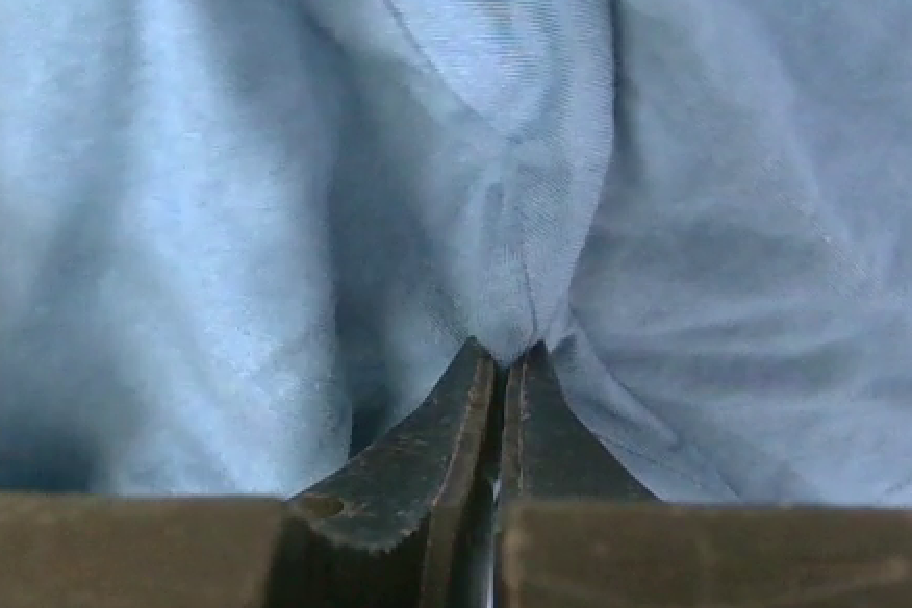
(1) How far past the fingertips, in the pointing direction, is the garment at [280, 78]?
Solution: ~1.3 centimetres
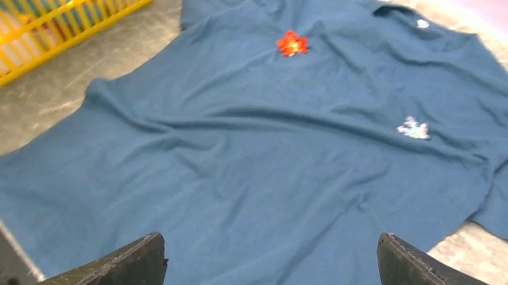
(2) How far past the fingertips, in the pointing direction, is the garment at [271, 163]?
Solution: ~25.0 centimetres
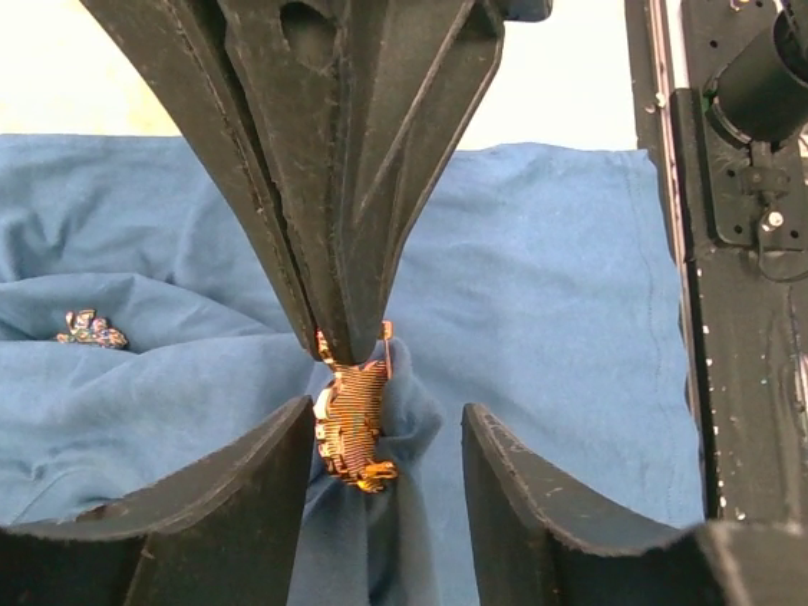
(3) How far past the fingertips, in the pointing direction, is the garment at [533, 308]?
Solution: ~14.7 centimetres
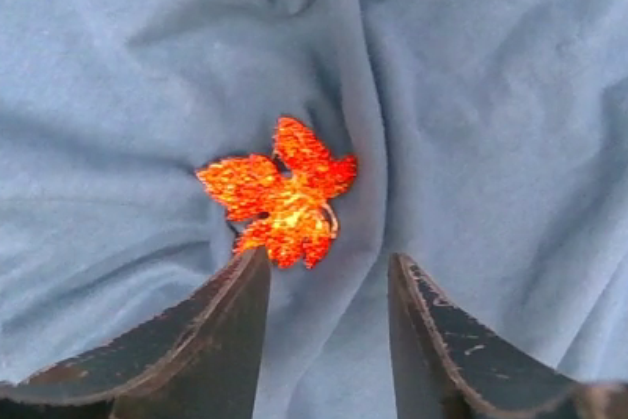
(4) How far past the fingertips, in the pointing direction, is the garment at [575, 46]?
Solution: ~7.3 centimetres
